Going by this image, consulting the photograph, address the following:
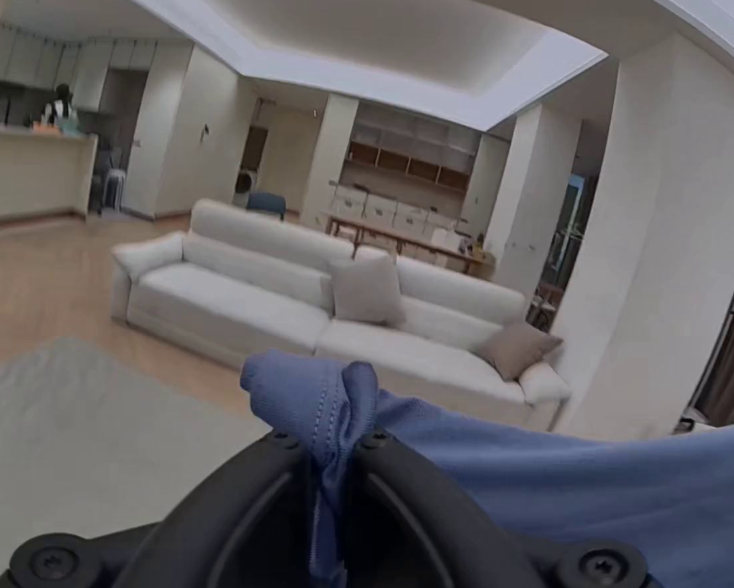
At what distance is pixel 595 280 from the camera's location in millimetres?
1818

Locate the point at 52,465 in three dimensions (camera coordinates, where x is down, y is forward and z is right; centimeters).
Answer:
(38.5, 55.1, -63.6)

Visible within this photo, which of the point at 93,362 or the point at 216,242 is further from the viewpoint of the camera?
the point at 216,242

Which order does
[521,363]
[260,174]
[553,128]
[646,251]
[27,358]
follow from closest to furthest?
1. [27,358]
2. [646,251]
3. [521,363]
4. [553,128]
5. [260,174]

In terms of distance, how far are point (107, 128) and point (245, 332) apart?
4713 mm

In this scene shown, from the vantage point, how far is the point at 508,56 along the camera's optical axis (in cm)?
295.0

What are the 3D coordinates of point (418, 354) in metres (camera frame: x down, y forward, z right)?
(0.327, 2.024, 0.281)

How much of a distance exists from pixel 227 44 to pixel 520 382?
5.20 metres

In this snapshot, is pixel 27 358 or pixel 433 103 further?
pixel 433 103

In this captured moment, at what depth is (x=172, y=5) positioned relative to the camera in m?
2.75

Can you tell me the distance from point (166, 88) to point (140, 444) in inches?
188.38

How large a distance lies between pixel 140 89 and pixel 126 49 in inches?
25.67

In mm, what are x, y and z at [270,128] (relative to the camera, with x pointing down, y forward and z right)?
(-2746, 5712, -1579)

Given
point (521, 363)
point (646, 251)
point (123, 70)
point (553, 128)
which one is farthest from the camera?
point (123, 70)

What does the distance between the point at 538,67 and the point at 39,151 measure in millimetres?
4909

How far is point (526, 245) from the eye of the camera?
3505 millimetres

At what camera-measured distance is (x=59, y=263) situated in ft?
7.67

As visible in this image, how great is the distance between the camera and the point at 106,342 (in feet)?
5.73

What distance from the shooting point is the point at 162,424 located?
82.7cm

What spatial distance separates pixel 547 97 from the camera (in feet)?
9.54

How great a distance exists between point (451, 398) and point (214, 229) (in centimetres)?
182.8

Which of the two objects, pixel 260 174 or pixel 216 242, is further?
pixel 260 174

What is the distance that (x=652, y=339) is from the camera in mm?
1562
